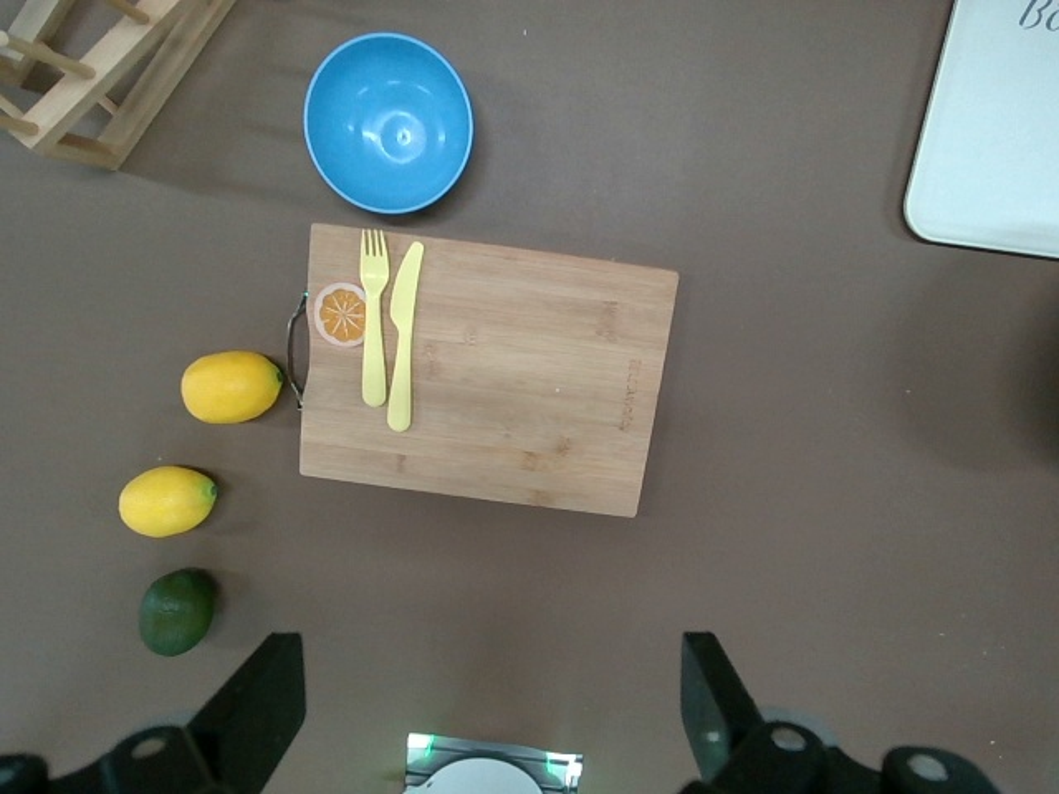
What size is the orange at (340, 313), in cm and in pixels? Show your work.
Physical size ≈ 5.5 cm
Edge pixels: (340, 283), (340, 344)
Size in pixels = 344 - 283 = 61 px
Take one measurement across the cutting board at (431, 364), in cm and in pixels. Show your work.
Physical size ≈ 32.5 cm
Edge pixels: (309, 348), (657, 394)
Size in pixels = √((657 - 309)² + (394 - 348)²) = 351 px
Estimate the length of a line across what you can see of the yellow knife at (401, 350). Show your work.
Physical size ≈ 16.7 cm
Edge pixels: (396, 430), (409, 249)
Size in pixels = √((409 - 396)² + (430 - 249)²) = 181 px
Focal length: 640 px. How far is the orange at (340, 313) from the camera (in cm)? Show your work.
Depth = focal length · physical size / size in pixels = 640 · 5.5 / 61 = 57.7 cm
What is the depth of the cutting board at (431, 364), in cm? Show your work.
Depth = focal length · physical size / size in pixels = 640 · 32.5 / 351 = 59.3 cm
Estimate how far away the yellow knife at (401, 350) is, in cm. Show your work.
Depth = focal length · physical size / size in pixels = 640 · 16.7 / 181 = 59.0 cm
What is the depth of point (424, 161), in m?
0.551
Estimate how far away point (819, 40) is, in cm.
53.9
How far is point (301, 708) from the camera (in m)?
0.150
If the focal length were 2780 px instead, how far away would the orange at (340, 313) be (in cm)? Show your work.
Depth = focal length · physical size / size in pixels = 2780 · 5.5 / 61 = 250.7 cm
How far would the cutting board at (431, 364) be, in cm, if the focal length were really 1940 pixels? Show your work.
Depth = focal length · physical size / size in pixels = 1940 · 32.5 / 351 = 179.6 cm
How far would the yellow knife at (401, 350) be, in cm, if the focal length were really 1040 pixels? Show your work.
Depth = focal length · physical size / size in pixels = 1040 · 16.7 / 181 = 96.0 cm
